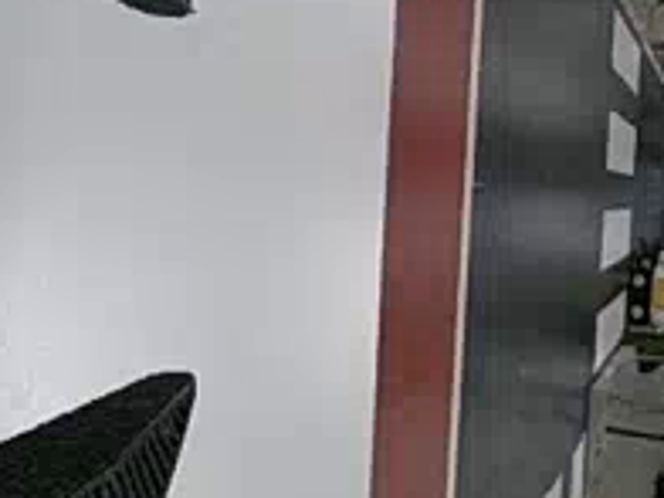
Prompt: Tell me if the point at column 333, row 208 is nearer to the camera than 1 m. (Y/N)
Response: Y

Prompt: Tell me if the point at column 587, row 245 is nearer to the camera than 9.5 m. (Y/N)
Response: Y

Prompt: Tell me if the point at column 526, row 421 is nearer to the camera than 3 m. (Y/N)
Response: N

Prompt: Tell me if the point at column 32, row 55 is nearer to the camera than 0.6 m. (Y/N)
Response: Y

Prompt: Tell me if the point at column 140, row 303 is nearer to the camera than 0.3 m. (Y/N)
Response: N

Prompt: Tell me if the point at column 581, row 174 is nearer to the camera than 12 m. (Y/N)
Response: Y

